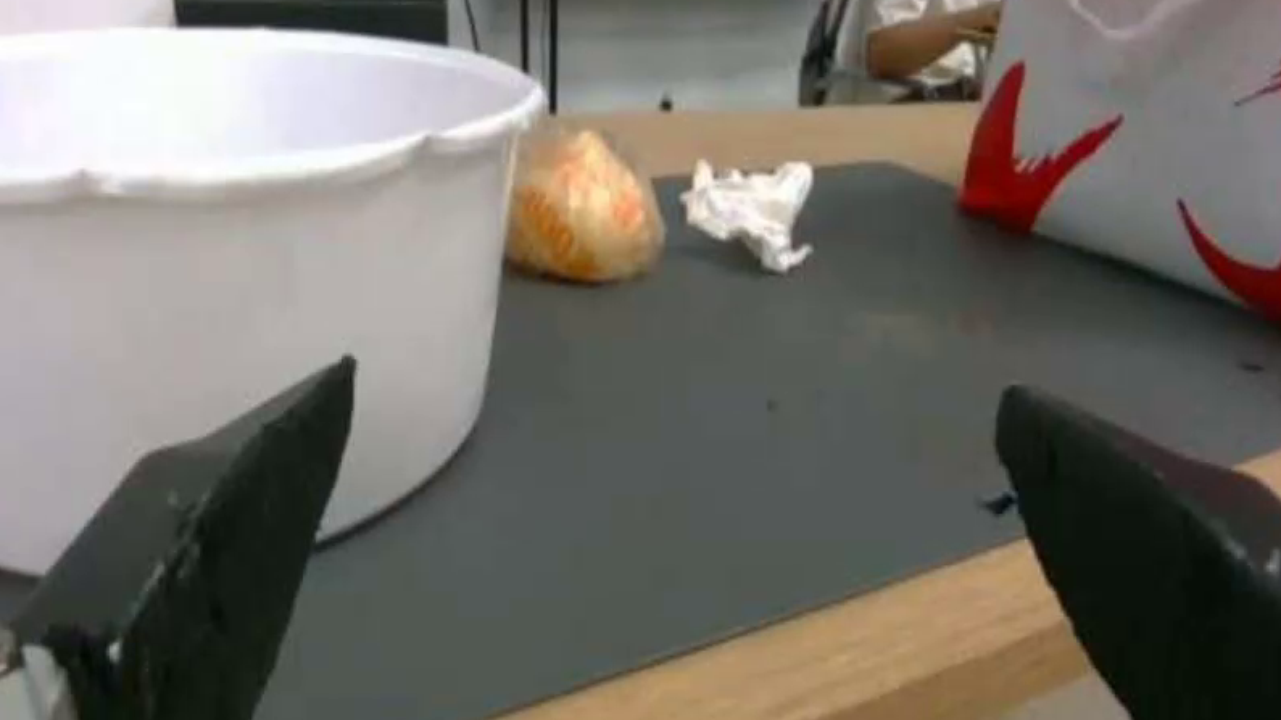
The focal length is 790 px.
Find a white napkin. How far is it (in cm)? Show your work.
Location: (733, 206)
Edge pixels: (686, 216), (794, 218)
Size in the image = √((794 − 686)² + (218 − 216)²) = 108 px
Real size ≈ 6.6 cm
Distance = focal length × real size / size in the image = 790 × 6.6 / 108 = 48.3 cm
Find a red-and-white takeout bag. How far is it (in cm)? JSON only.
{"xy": [1185, 105], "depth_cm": 41.8}
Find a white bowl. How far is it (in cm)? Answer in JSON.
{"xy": [115, 234], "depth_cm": 16.2}
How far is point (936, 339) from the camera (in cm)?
38.1
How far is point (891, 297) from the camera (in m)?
0.425
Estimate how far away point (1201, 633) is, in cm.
8.3
